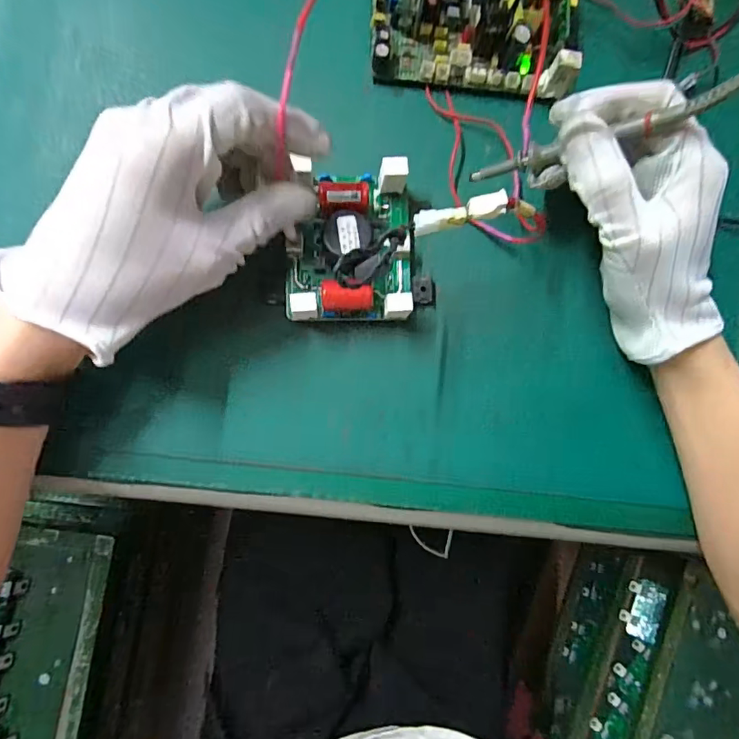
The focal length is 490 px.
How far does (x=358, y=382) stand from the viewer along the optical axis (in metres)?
0.291

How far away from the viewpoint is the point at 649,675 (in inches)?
25.12

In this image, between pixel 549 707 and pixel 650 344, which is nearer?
pixel 650 344

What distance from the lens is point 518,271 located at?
0.308 m

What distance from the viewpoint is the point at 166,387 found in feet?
0.914

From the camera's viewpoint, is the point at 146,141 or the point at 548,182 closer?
the point at 146,141

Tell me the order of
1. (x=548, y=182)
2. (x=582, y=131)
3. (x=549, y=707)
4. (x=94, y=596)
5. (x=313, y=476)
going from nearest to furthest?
(x=582, y=131) < (x=548, y=182) < (x=313, y=476) < (x=94, y=596) < (x=549, y=707)

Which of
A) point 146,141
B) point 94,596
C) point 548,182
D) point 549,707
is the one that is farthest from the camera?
point 549,707

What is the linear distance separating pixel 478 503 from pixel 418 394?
7.5cm

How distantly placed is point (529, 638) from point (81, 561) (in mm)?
787

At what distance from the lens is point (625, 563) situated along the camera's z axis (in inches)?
30.69

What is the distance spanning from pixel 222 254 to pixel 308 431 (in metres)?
0.113

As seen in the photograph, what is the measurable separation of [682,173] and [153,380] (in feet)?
0.953

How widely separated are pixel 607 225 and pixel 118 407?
270 mm

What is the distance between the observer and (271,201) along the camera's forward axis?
0.229 metres

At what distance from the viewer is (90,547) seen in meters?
0.595

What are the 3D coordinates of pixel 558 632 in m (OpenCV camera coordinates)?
(0.356, 0.496, 0.884)

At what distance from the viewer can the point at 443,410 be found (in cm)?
29.4

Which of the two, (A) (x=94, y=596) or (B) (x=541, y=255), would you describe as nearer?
(B) (x=541, y=255)

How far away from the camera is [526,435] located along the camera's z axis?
299mm

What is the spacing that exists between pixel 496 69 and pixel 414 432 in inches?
8.99

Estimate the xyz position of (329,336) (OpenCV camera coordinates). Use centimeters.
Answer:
(-2.3, -1.9, 29.1)

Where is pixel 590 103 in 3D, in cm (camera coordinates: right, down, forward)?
(10.4, -12.4, 22.9)
